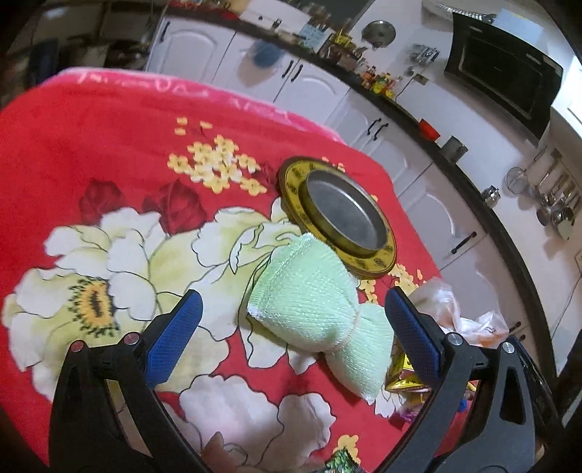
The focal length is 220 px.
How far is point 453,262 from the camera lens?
0.690 metres

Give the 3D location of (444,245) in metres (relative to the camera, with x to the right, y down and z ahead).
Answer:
(0.607, 0.054, 0.737)

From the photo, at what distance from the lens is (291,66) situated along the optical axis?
1056 millimetres

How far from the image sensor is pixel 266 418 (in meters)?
0.104

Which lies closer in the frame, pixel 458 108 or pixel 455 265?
pixel 455 265

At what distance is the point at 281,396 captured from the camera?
0.118 metres

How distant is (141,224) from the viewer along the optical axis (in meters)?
0.136

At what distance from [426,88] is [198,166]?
6.254 ft

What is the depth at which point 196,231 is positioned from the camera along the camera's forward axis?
157mm

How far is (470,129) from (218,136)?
1.586 metres

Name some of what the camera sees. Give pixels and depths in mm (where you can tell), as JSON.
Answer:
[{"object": "small dark wrapper", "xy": [342, 466]}, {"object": "pale green cloth", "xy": [309, 309], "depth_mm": 135}]

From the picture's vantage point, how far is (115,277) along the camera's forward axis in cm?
10.5

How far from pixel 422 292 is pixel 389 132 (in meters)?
1.081

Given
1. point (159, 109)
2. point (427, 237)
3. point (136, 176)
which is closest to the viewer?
point (136, 176)

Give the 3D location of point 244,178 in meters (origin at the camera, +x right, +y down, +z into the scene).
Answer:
(-0.048, -0.054, 0.222)

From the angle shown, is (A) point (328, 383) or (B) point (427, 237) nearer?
(A) point (328, 383)

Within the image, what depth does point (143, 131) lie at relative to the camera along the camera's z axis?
183 millimetres

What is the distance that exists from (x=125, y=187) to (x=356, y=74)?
1.950 meters
